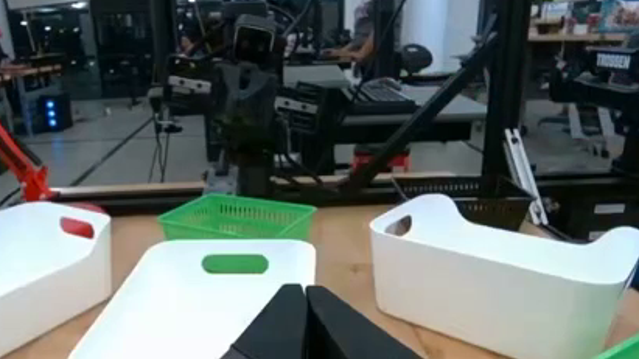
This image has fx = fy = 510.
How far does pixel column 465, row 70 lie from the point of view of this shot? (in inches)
29.5 inches.
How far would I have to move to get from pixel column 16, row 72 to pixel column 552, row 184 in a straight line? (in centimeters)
499.9 centimeters.
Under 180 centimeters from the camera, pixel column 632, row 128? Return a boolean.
True
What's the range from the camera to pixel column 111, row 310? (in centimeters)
30.6 centimeters.
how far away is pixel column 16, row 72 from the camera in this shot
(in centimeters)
451.2 centimeters.
